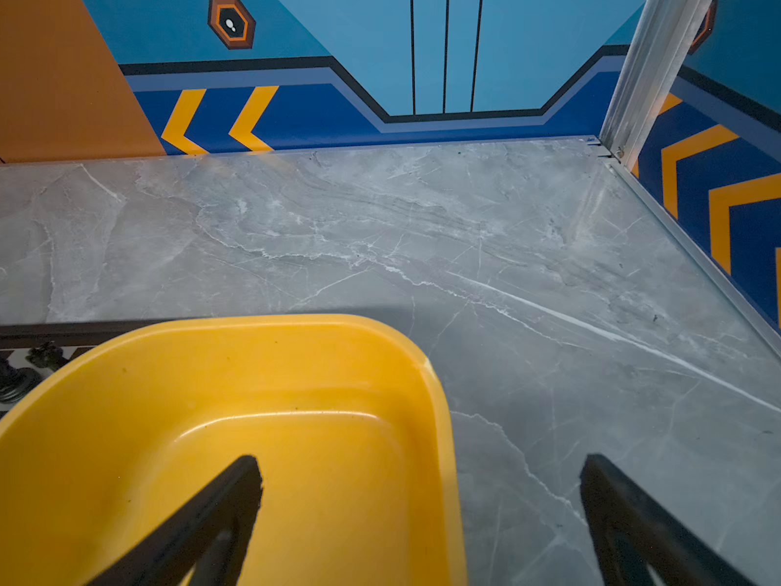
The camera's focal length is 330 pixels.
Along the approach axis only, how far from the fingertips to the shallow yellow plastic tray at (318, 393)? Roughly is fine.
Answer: Still 0.07 meters.
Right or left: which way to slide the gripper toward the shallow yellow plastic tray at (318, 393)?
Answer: Hmm, left.
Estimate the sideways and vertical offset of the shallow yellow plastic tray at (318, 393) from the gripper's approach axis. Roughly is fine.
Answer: Move the gripper 0.05 meters left and 0.04 meters down.
